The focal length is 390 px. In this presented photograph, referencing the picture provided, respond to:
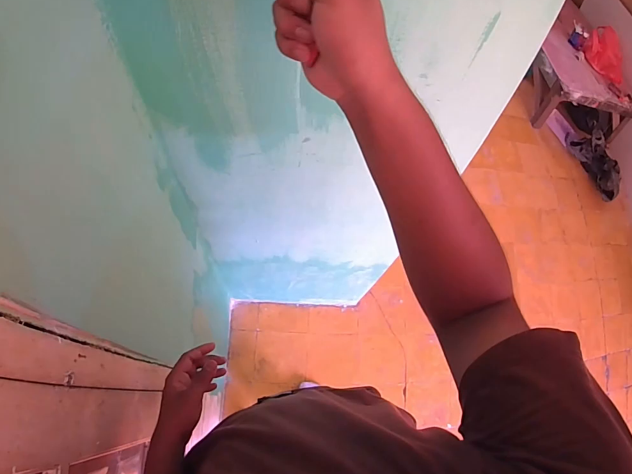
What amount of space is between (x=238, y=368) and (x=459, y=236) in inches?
51.53

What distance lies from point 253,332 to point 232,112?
1.136 metres

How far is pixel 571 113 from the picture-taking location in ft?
7.792

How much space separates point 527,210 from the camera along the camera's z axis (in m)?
1.885

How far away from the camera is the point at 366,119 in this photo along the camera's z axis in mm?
260

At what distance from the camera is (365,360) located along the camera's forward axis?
1521 mm

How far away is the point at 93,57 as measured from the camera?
0.320 meters

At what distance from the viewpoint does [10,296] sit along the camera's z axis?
8.62 inches

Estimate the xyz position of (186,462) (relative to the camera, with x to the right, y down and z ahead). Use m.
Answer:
(-0.156, 0.304, 0.440)

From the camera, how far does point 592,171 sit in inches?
75.20

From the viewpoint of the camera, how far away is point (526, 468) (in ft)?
0.564

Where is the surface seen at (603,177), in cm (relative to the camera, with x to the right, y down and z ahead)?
(178.0, -31.8, 188.9)

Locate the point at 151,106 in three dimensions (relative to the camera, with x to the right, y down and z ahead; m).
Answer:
(-0.220, -0.180, 0.482)

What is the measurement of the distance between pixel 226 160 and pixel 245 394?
1.058 metres

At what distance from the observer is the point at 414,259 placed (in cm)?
32.9

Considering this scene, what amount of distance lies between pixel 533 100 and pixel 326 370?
6.345ft
